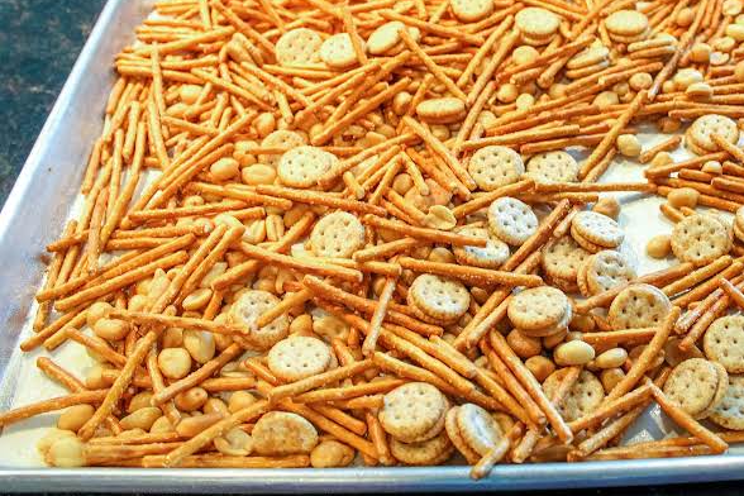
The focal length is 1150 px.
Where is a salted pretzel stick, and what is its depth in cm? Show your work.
Location: (530, 386)
Endpoints: (491, 332), (570, 440)
Apparent span = √((570 − 491)² + (440 − 332)²) = 134 px
True span ≈ 5.8 cm
Depth = focal length × true span ÷ apparent span = 1150 × 5.8 ÷ 134 = 49.8 cm
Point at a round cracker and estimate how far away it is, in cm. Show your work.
Location: (414, 411)
Endpoints: (380, 421), (448, 404)
Apparent span = √((448 − 380)² + (421 − 404)²) = 70 px
True span ≈ 3.0 cm
Depth = focal length × true span ÷ apparent span = 1150 × 3.0 ÷ 70 = 49.3 cm
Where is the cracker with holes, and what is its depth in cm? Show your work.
Location: (696, 386)
Endpoints: (668, 396), (726, 375)
Apparent span = √((726 − 668)² + (396 − 375)²) = 62 px
True span ≈ 2.7 cm
Depth = focal length × true span ÷ apparent span = 1150 × 2.7 ÷ 62 = 50.1 cm
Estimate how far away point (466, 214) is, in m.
0.571
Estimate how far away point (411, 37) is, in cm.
64.6
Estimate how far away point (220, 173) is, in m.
0.595
